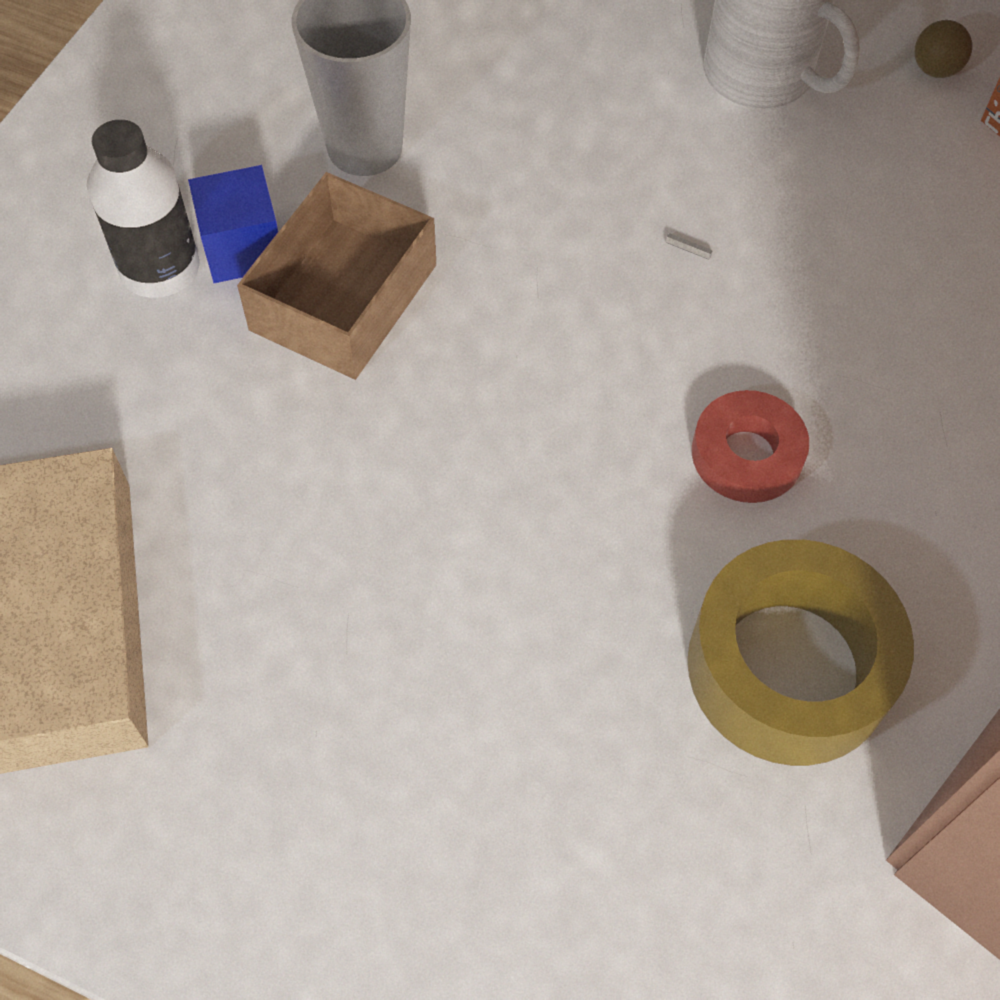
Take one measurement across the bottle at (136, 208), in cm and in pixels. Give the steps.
Physical span ~ 5.3 cm
Edges: (99, 223), (180, 193)
Span in pixels = sqrt((180 - 99)**2 + (223 - 193)**2) = 86 px
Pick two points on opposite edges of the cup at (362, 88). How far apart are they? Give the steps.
Physical span ~ 6.2 cm
Edges: (309, 88), (406, 88)
Span in pixels = 406 - 309 = 97 px
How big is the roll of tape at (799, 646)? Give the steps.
Physical span ~ 12.3 cm
Edges: (729, 740), (864, 561)
Span in pixels = sqrt((864 - 729)**2 + (740 - 561)**2) = 224 px
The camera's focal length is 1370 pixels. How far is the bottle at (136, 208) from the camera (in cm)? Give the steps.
Distance from the camera = focal length * physical span / span in pixels = 1370 * 5.3 / 86 = 84.4 cm
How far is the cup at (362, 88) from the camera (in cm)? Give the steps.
Distance from the camera = focal length * physical span / span in pixels = 1370 * 6.2 / 97 = 87.6 cm
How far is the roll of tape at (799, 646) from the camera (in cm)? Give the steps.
Distance from the camera = focal length * physical span / span in pixels = 1370 * 12.3 / 224 = 75.2 cm
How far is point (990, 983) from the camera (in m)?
0.692
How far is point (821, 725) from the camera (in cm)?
70.6
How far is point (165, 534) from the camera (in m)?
0.809
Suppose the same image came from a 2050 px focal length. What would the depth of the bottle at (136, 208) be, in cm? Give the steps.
Distance from the camera = focal length * physical span / span in pixels = 2050 * 5.3 / 86 = 126.3 cm
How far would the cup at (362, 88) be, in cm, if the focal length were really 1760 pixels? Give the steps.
Distance from the camera = focal length * physical span / span in pixels = 1760 * 6.2 / 97 = 112.5 cm
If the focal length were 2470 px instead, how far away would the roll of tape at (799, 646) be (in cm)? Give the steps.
Distance from the camera = focal length * physical span / span in pixels = 2470 * 12.3 / 224 = 135.6 cm
